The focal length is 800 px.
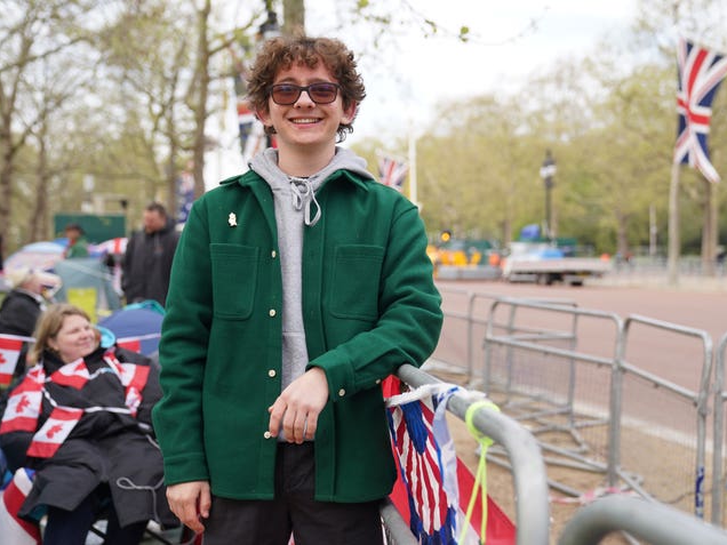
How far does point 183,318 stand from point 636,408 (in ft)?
12.9

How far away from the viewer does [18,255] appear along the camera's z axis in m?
11.7

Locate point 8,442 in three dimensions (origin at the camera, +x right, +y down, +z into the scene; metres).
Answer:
(-1.60, 0.77, 3.60)

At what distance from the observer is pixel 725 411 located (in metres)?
4.56

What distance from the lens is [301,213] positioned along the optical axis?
207 cm

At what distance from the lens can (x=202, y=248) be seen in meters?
2.06

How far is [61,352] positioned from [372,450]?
254cm

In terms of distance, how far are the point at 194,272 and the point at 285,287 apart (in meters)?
0.24

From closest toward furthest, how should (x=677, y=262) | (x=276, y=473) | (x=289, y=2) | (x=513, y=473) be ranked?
(x=513, y=473) < (x=276, y=473) < (x=289, y=2) < (x=677, y=262)

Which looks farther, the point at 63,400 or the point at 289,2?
the point at 289,2

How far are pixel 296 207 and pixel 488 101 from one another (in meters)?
55.6

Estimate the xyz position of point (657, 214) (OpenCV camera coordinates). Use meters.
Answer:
(22.85, -4.53, 61.81)

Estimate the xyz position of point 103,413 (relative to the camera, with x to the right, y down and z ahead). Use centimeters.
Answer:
(-123, 66, 376)

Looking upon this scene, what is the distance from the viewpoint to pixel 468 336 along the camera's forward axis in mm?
8866

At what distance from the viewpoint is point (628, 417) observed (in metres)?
5.32

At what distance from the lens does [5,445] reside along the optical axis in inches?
142

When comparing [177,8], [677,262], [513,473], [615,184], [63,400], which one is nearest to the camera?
[513,473]

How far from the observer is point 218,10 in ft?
48.7

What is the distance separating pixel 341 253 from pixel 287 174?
0.96 feet

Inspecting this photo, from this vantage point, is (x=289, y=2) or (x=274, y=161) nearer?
(x=274, y=161)

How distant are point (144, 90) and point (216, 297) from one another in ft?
52.0

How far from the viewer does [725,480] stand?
14.4 feet

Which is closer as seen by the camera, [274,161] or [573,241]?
[274,161]
